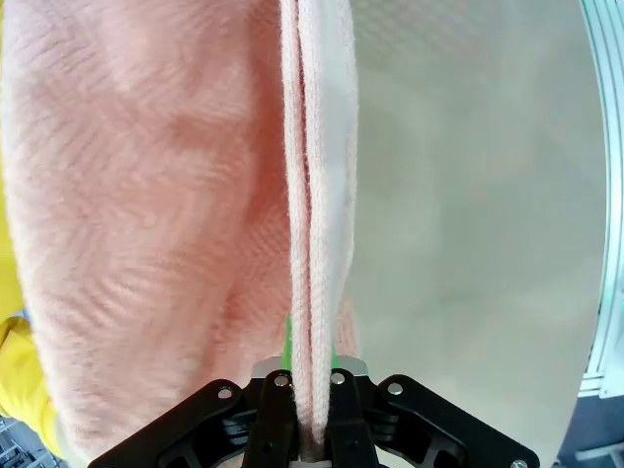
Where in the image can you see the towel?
(145, 195)

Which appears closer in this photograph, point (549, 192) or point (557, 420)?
point (549, 192)

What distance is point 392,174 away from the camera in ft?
1.518

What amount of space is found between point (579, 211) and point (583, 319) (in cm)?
16.2

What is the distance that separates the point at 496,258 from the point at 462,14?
1.107ft

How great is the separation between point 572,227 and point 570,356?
0.203 m

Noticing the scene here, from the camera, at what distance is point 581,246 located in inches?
15.73

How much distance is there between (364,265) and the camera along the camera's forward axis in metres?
0.495

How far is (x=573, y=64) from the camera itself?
0.358m

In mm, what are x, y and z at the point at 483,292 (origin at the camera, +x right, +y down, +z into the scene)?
(237, 81, 453)

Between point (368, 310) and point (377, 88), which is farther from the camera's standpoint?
point (368, 310)

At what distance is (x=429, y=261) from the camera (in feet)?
1.535

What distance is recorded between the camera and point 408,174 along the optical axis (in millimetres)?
456

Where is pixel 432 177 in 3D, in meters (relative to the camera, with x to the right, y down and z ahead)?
(0.158, -0.075, 0.448)

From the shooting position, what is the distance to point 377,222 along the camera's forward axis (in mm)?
479

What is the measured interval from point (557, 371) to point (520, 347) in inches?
3.47

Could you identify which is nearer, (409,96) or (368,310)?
(409,96)

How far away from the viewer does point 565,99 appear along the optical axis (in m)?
0.373
